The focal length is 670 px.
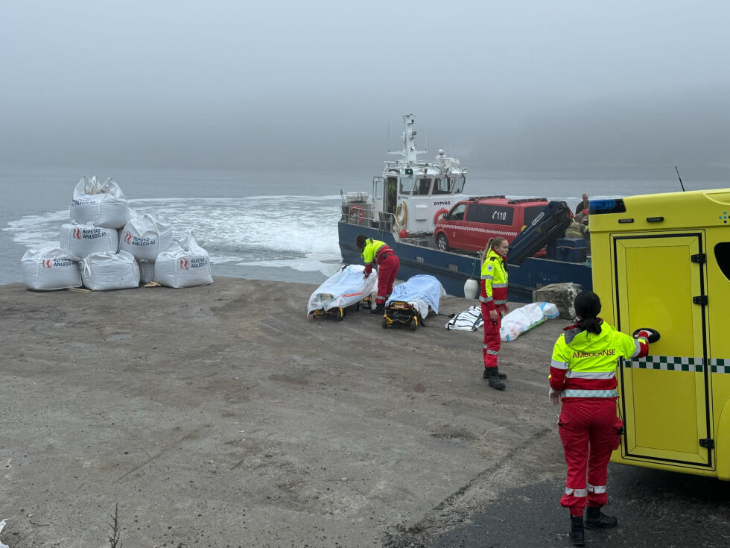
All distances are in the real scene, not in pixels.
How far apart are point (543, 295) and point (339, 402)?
494 centimetres

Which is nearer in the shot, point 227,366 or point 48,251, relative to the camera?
point 227,366

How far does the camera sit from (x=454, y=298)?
11.7 meters

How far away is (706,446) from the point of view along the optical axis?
13.6 ft

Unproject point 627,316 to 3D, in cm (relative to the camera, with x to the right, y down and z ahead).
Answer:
(173, 28, 439)

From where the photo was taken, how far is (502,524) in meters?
4.25

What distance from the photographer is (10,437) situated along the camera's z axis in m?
5.64

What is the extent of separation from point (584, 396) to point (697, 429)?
87cm

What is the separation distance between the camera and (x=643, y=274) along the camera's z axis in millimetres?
4324

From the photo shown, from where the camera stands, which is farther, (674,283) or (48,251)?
(48,251)

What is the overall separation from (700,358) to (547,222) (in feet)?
31.1

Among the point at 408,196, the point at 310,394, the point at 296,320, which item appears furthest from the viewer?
the point at 408,196

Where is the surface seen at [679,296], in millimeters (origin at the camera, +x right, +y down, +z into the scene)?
(1985, 141, 4203)

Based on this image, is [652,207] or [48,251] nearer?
[652,207]

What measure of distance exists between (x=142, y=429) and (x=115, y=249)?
7.21 metres

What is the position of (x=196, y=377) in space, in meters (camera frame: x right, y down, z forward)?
(-1.88, 1.15, 7.41)

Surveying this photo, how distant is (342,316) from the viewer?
10.0 m

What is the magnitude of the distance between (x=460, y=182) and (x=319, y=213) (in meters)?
30.2

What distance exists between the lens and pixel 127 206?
1231 centimetres

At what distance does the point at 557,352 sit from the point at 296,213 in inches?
1841

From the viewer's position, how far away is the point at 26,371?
298 inches

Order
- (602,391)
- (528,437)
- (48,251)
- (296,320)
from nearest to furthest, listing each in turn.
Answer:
(602,391) < (528,437) < (296,320) < (48,251)

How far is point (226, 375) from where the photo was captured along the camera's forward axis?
24.6 ft
